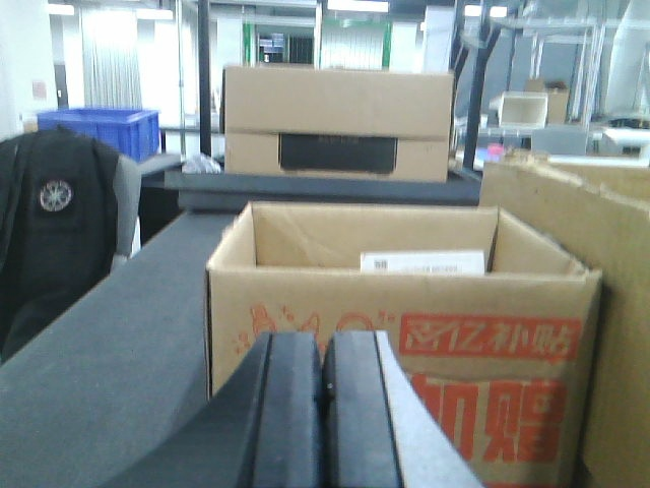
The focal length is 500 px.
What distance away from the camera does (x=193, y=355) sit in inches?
19.08

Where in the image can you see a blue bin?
(103, 126)

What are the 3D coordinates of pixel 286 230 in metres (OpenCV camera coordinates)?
(-0.022, 0.008, 0.410)

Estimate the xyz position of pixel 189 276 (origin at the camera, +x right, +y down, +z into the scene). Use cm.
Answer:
(-17.1, 7.6, 69.4)

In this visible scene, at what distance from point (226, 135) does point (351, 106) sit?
272 millimetres

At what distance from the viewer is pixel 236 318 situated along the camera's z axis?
26.7 cm

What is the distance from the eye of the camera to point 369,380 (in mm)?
86

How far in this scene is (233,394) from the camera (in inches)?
3.25

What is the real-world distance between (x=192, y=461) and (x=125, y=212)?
1.219m

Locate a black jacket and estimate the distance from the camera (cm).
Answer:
[51,234], 112.3 cm

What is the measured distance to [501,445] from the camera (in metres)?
0.271

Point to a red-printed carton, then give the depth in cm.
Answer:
(488,386), 26.3 cm

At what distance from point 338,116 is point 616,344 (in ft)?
2.694

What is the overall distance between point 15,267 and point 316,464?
1.217 metres

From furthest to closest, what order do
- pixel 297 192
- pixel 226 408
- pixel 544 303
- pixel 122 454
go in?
pixel 297 192 > pixel 122 454 > pixel 544 303 > pixel 226 408

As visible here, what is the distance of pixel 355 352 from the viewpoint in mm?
94

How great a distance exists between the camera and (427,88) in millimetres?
1027

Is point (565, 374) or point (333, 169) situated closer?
point (565, 374)

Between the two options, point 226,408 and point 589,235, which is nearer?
point 226,408

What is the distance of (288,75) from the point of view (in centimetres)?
101.5
